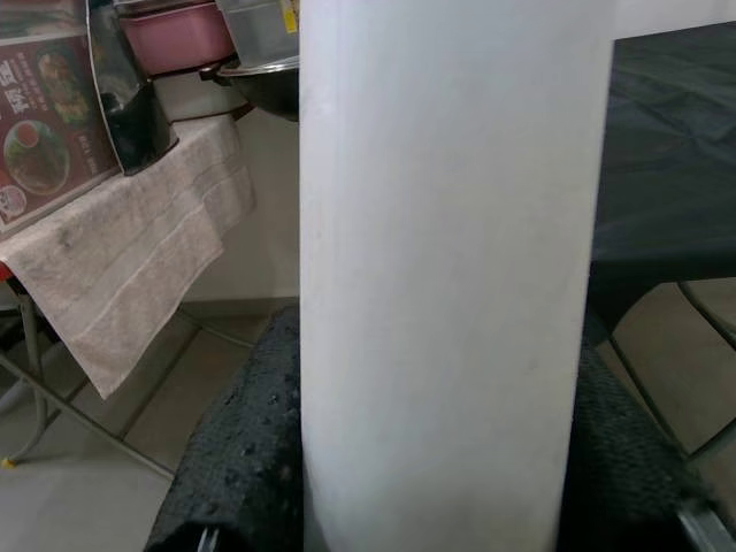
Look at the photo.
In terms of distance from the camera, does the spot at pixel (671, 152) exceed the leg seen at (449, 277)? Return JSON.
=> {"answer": true}
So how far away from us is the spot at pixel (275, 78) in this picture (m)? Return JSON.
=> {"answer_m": 0.757}
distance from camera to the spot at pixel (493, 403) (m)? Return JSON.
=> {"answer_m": 0.055}
